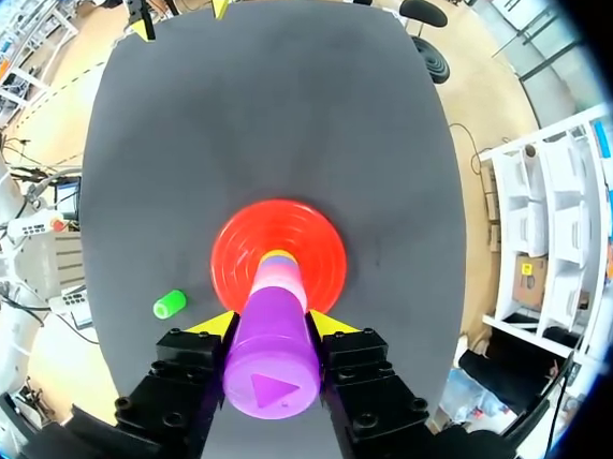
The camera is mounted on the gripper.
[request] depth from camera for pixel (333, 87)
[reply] 301 mm
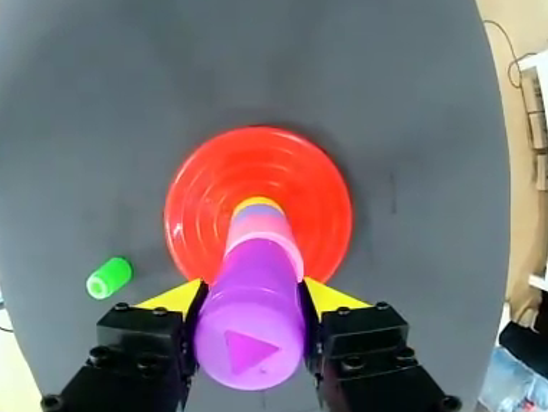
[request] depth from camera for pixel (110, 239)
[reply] 277 mm
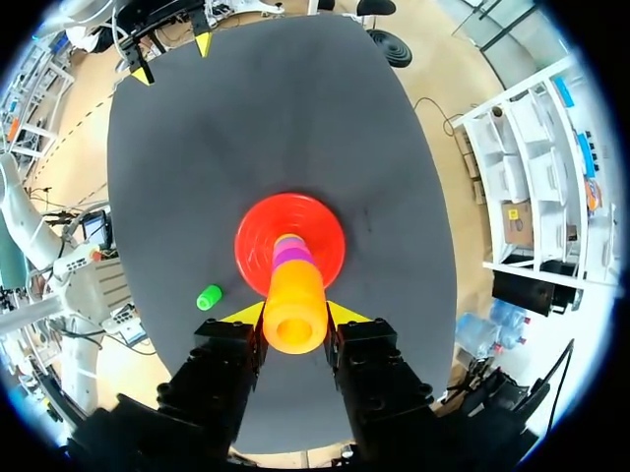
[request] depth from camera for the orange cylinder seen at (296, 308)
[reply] 88 mm
